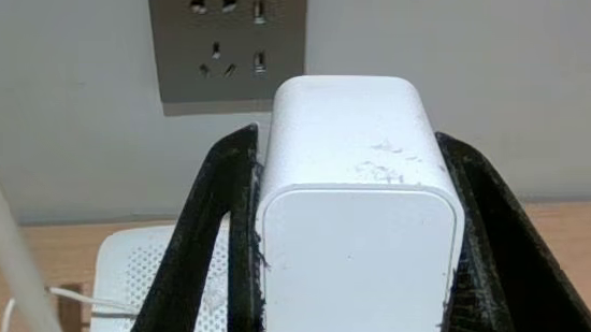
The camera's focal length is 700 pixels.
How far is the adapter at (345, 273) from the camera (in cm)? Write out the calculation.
Actual size ~ 2.5 cm
Edges: (260, 271), (453, 277)
Apparent size = sqrt((453 - 260)**2 + (277 - 271)**2) = 193 px
Distance from the camera = focal length * actual size / apparent size = 700 * 2.5 / 193 = 9.1 cm
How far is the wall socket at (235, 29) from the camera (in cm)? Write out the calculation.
Actual size ~ 8.2 cm
Edges: (151, 32), (306, 27)
Apparent size = sqrt((306 - 151)**2 + (32 - 27)**2) = 155 px
Distance from the camera = focal length * actual size / apparent size = 700 * 8.2 / 155 = 37.0 cm
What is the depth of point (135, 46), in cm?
37.8
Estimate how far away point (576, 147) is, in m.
0.461
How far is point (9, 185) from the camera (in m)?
0.427
